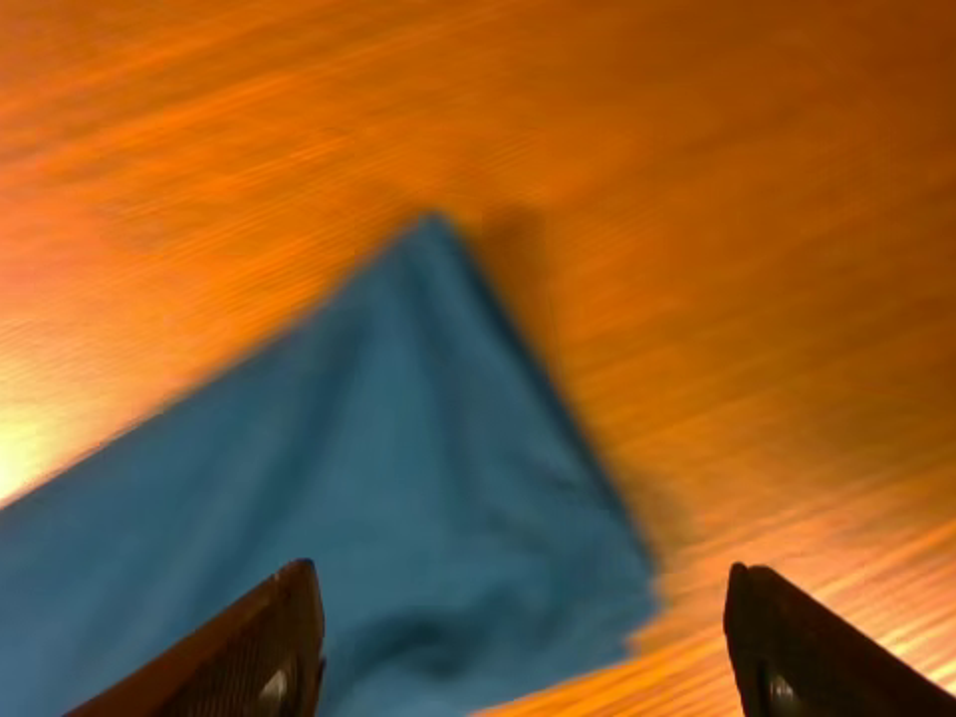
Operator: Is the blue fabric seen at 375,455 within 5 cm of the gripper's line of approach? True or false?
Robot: False
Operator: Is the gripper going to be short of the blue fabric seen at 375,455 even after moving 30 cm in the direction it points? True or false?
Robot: False
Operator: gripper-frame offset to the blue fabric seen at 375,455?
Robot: 6.0 cm left, 5.9 cm down, 12.6 cm forward
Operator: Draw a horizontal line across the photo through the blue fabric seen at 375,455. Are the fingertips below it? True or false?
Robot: True
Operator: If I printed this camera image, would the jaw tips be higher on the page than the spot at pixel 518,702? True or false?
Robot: True
